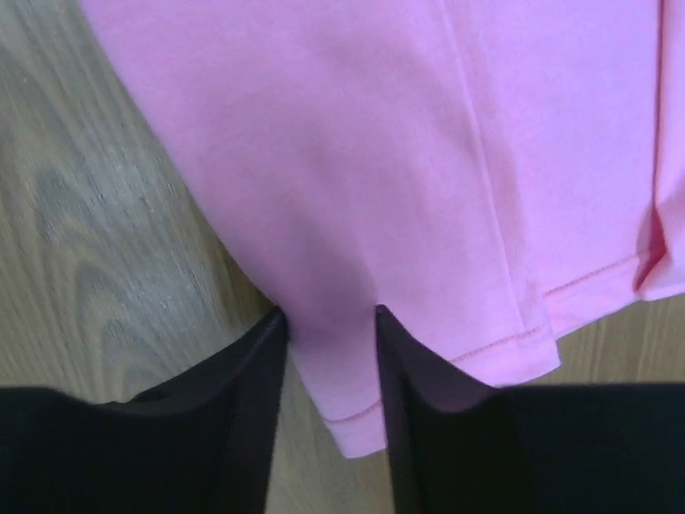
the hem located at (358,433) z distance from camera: 17 cm
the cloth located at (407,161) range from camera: 13 cm
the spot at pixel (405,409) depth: 7 cm
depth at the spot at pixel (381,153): 13 cm
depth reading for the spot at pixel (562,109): 14 cm
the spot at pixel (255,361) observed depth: 10 cm
